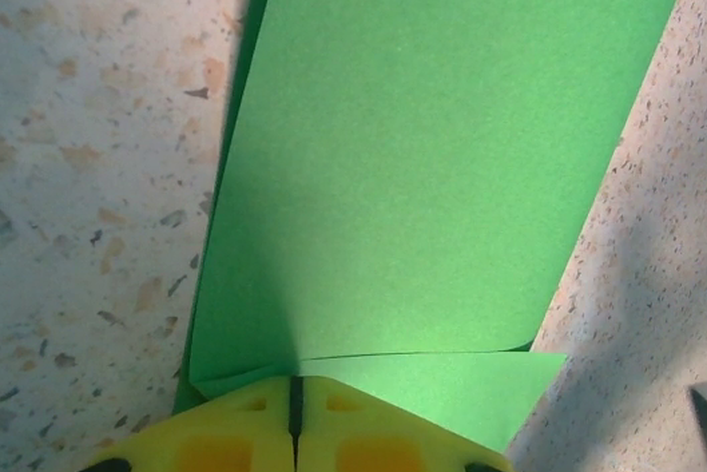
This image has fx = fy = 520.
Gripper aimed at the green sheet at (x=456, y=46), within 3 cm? no
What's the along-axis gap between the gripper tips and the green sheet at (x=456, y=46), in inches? The green sheet at (x=456, y=46): 1.0 in.
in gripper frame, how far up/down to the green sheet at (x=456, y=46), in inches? Move 2.3 in up.
